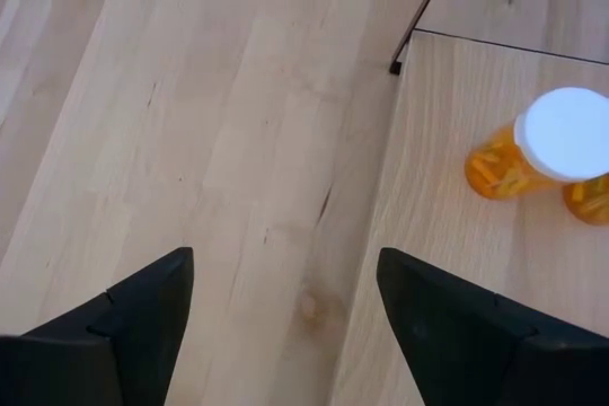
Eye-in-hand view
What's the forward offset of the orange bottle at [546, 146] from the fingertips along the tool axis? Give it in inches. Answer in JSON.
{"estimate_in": 2.9}
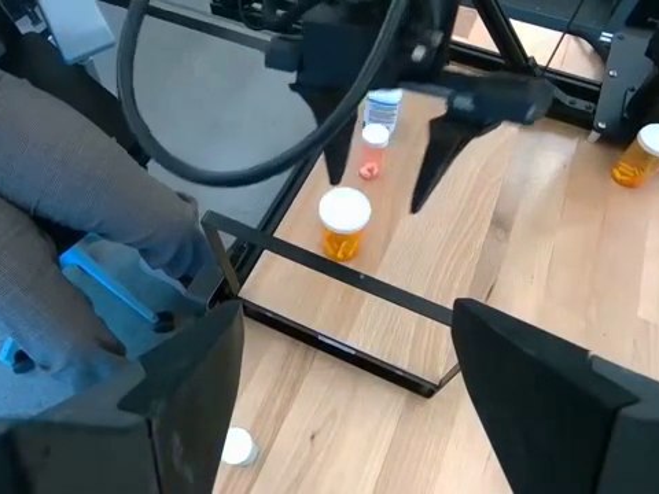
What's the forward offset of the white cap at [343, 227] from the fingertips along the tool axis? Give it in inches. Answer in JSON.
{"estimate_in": 10.4}
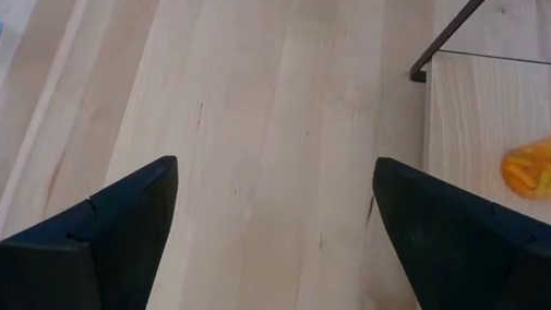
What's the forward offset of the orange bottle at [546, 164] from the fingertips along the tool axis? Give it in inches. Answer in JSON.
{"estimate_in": 3.8}
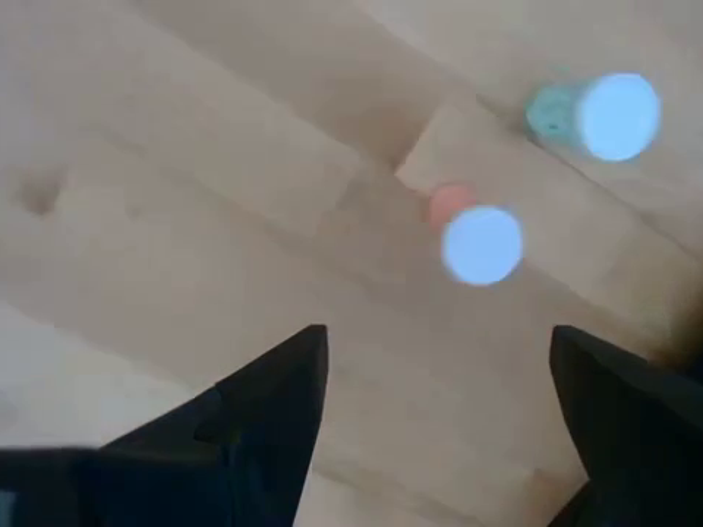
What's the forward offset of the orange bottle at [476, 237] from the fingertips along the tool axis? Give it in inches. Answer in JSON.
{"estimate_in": 1.9}
